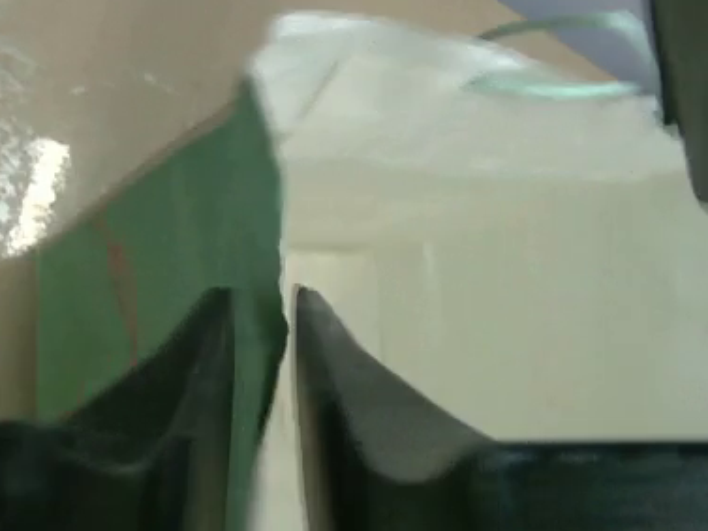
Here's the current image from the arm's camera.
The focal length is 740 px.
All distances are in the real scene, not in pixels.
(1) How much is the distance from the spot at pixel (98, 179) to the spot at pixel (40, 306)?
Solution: ~8.3 centimetres
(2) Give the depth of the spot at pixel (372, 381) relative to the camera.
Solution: ~9.7 centimetres
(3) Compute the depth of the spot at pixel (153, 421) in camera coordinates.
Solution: ~8.1 centimetres
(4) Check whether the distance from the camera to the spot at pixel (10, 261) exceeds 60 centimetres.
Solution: nope
